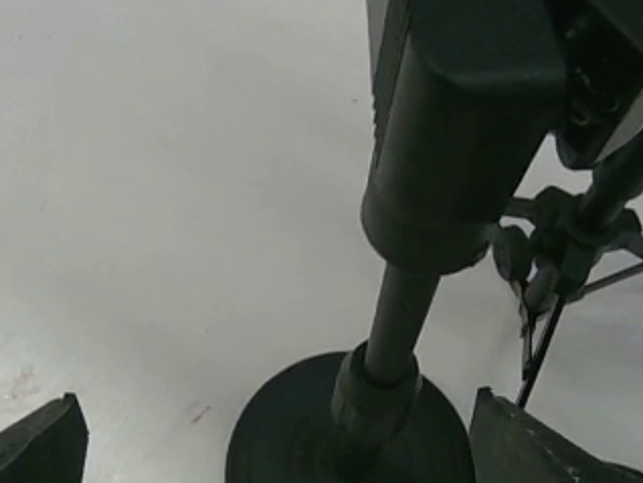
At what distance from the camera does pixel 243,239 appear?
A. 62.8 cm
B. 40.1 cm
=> B
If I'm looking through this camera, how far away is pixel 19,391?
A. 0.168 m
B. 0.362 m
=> B
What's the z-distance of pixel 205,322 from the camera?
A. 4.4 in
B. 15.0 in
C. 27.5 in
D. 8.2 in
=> B
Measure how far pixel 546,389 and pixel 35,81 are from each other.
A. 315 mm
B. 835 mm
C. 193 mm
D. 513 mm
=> A
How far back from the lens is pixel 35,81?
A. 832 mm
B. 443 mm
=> B
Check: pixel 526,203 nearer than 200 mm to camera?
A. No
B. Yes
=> A
